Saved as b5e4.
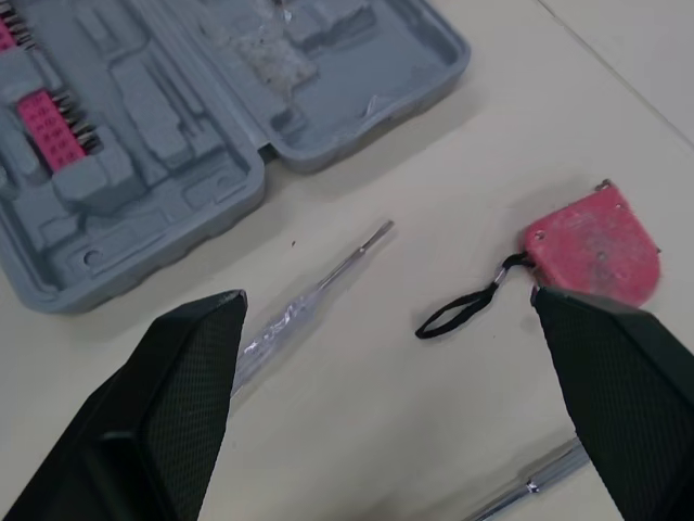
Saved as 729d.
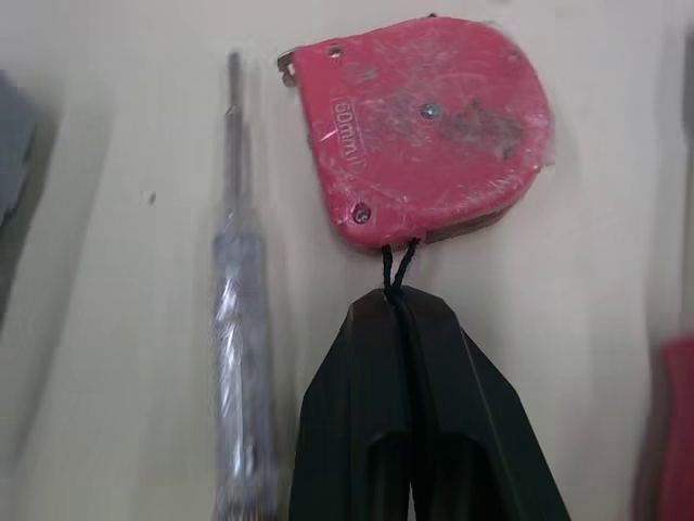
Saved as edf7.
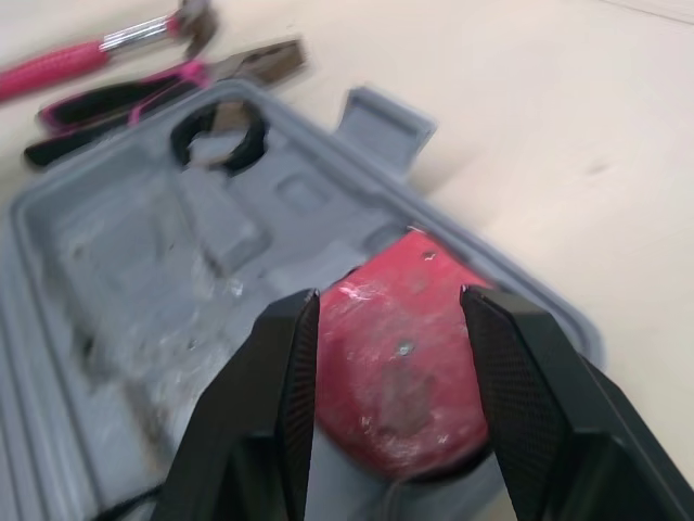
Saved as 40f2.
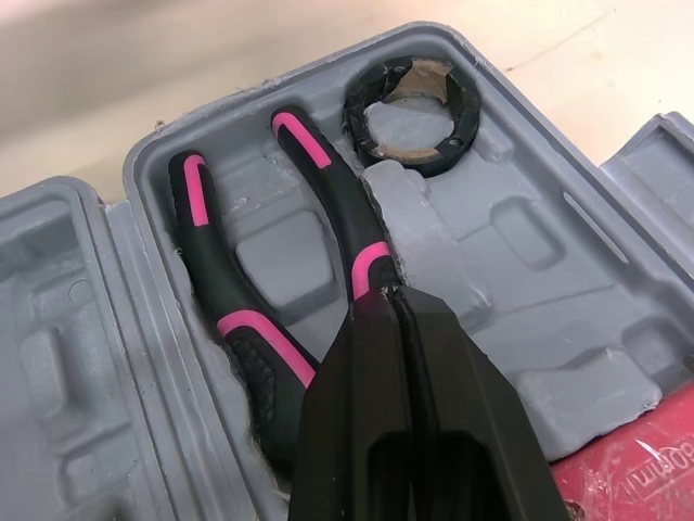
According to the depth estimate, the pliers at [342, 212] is 5 inches from the camera.
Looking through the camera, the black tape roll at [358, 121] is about 5 inches away.
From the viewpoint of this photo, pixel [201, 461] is 4 inches away.
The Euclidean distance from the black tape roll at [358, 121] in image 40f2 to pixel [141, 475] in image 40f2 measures 5 inches.
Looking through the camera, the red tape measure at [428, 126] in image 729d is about 4 inches away.
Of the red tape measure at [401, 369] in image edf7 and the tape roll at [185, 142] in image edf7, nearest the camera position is the red tape measure.
